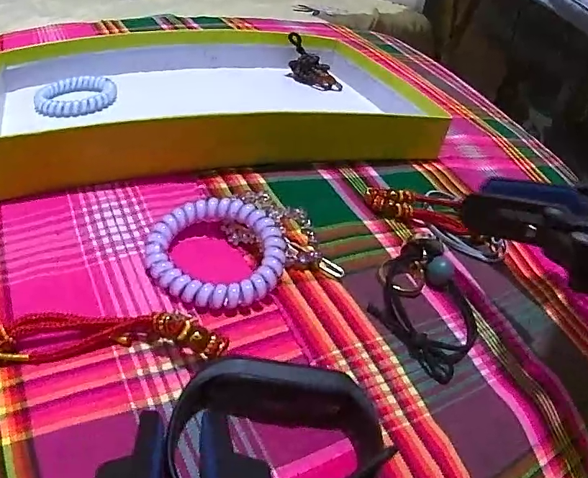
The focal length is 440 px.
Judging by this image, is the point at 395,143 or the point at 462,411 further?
the point at 395,143

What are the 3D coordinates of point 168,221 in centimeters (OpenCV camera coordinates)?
(-4.9, -0.7, 17.2)

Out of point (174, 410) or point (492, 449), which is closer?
point (174, 410)

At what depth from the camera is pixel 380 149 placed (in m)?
0.266

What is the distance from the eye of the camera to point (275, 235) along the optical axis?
0.565 feet

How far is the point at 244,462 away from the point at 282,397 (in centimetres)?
3.9

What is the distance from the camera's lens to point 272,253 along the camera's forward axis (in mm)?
167

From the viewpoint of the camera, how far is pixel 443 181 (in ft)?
0.914

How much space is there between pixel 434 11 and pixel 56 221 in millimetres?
1400

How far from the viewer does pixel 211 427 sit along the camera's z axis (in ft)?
0.323

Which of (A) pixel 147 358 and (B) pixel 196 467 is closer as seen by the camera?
(B) pixel 196 467

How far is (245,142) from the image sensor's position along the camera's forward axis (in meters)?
0.217

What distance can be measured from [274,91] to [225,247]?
17.8 cm

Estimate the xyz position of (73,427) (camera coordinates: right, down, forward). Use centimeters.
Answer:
(-6.3, 5.5, 10.8)

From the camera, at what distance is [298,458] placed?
0.398 feet

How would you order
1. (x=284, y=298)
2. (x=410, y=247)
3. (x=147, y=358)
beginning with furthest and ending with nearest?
1. (x=410, y=247)
2. (x=284, y=298)
3. (x=147, y=358)

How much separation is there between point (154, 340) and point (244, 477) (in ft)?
0.233

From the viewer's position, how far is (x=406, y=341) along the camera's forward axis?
167mm

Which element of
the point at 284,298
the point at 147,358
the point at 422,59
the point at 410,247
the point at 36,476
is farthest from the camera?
the point at 422,59

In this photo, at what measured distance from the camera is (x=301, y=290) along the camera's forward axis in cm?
17.4

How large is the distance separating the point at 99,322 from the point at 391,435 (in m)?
0.105

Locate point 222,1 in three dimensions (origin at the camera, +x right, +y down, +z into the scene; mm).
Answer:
(-128, -548, 902)

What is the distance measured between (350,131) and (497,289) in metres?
0.114
